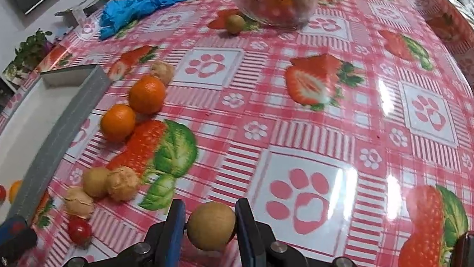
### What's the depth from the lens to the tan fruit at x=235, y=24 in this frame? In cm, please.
24

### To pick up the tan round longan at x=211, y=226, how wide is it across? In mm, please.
24

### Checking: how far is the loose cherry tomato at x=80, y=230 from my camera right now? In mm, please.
147

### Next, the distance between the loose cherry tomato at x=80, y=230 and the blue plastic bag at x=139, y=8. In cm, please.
43

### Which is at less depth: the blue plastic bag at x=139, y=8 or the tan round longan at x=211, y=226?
tan round longan

